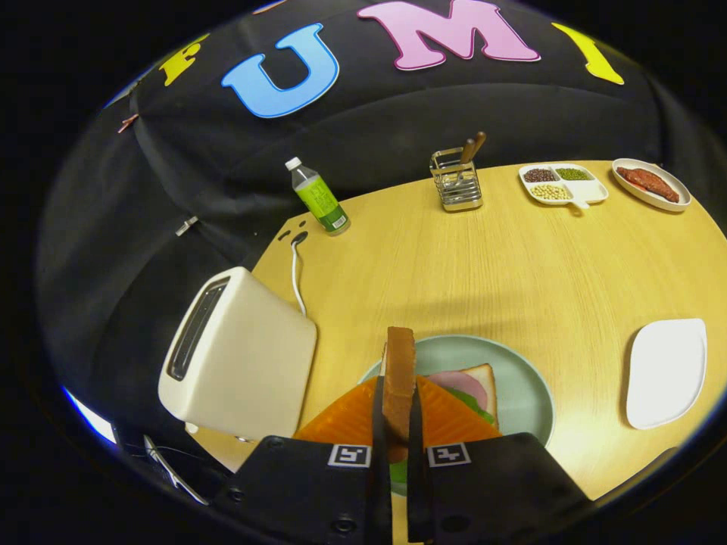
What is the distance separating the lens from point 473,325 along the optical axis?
0.246 metres

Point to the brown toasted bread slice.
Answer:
(399, 378)

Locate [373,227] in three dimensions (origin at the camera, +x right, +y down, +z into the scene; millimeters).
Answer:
(19, -107, 506)

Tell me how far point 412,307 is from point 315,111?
1.920ft

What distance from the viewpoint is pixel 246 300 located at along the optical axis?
0.767ft

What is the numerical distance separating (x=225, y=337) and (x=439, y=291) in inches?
10.00

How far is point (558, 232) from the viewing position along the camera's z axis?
27.3 cm

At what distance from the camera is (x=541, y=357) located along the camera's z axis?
0.592ft

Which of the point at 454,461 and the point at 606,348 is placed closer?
the point at 454,461

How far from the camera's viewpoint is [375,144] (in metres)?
0.552

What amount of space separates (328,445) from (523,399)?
0.188 metres

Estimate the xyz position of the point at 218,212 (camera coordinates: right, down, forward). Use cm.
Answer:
(-55.4, -26.0, 79.7)

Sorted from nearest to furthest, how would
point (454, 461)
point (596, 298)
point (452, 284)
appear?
point (454, 461) → point (596, 298) → point (452, 284)

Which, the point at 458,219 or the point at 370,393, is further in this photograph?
the point at 458,219

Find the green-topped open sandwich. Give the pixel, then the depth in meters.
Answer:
(475, 390), 0.168 meters

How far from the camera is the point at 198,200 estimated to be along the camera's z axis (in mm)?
740

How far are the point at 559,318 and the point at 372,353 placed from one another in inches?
8.61

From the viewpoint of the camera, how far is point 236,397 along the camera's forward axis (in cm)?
18.2

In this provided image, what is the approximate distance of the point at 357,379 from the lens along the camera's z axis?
263 mm
